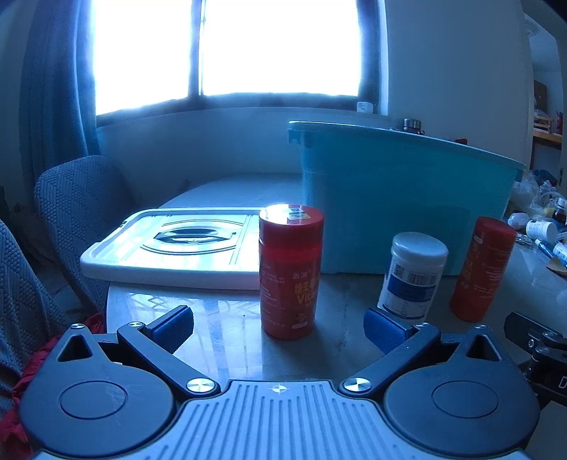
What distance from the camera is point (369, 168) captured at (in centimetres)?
24.3

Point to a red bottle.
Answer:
(289, 272)

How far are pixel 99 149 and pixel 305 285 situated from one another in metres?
1.096

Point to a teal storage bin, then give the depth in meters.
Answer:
(400, 198), 0.256 meters

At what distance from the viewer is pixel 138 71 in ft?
2.844

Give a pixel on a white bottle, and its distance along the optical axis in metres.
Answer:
(413, 274), 0.181 metres

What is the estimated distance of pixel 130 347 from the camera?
0.248 feet

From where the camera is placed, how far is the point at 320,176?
10.13 inches

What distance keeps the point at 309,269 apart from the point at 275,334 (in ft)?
0.226

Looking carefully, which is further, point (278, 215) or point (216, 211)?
point (216, 211)

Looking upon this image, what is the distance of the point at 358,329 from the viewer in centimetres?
23.3

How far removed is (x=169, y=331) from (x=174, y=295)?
180 mm

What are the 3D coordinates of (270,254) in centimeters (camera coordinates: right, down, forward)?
(-0.8, 0.5, 19.1)

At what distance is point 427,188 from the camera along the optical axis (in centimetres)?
24.6

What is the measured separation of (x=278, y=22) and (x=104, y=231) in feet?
3.394

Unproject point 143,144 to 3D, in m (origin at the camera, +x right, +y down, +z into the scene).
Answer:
(-0.529, -0.390, 0.867)

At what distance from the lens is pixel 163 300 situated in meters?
0.262

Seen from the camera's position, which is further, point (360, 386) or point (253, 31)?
point (253, 31)

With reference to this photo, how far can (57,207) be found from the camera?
21.61 inches

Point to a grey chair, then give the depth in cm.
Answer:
(78,205), 62.3 cm

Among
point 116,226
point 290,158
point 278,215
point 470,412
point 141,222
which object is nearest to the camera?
point 470,412
